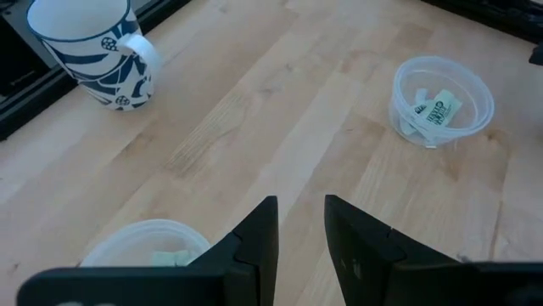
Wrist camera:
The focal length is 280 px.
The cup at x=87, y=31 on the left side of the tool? yes
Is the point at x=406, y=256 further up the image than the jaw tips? no
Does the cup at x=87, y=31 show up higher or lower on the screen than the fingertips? higher
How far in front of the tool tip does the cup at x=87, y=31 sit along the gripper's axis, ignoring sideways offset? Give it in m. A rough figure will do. 0.16 m
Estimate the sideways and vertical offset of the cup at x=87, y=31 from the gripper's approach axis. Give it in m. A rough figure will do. 0.17 m left, 0.08 m up
